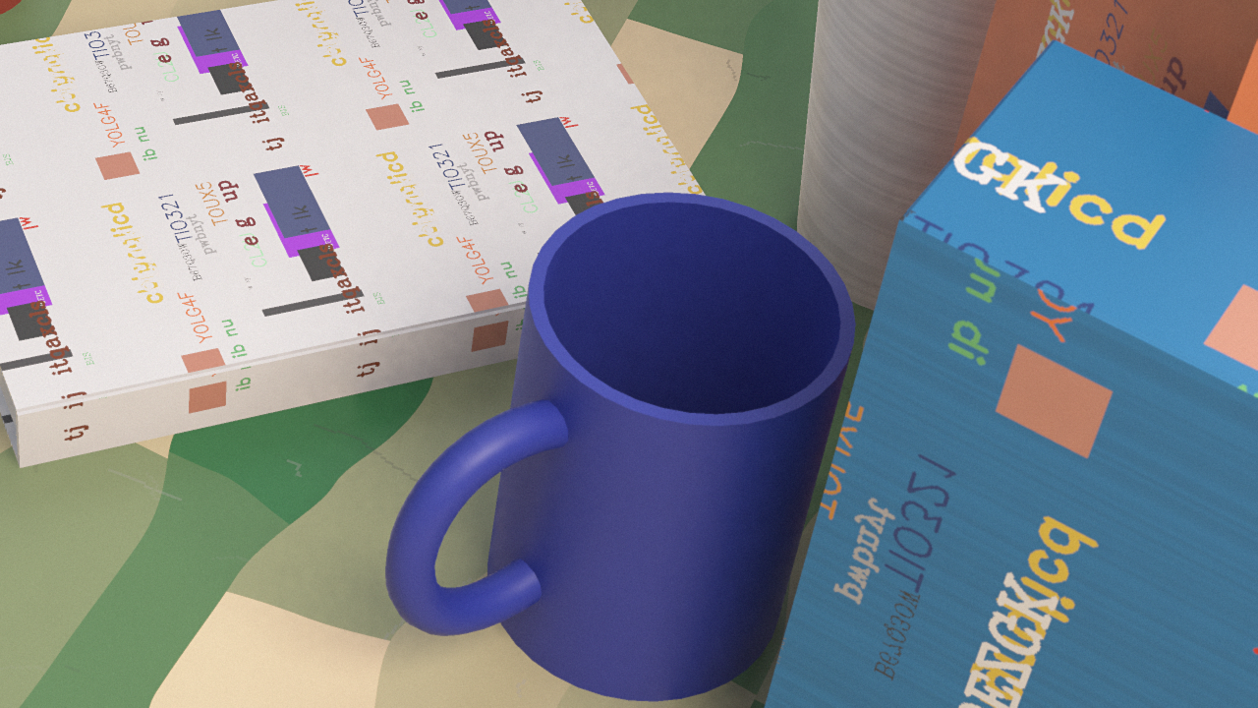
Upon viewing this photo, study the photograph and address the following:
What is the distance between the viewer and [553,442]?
1.726 feet

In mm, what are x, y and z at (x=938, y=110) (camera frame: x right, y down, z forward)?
(70, -55, 612)

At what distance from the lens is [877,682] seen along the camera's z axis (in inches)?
20.09

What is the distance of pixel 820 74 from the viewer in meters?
0.637

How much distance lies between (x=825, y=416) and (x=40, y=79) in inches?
9.34

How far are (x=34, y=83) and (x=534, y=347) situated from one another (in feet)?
0.635

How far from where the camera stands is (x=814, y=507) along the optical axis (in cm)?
62.0

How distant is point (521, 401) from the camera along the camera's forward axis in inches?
21.38

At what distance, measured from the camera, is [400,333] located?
2.026 feet

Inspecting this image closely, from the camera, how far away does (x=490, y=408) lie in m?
0.628

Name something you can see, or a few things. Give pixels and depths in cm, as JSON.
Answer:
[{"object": "book", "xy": [291, 204], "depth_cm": 64.1}]

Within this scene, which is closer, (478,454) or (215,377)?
(478,454)

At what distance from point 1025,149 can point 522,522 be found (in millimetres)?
152

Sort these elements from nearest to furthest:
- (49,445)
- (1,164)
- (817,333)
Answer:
(817,333)
(49,445)
(1,164)

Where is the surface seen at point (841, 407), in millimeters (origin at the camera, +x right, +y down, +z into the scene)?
(51, 13, 644)

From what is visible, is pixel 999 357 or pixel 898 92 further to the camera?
pixel 898 92

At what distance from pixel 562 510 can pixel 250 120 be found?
0.168 metres

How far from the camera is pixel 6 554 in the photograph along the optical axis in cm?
57.9
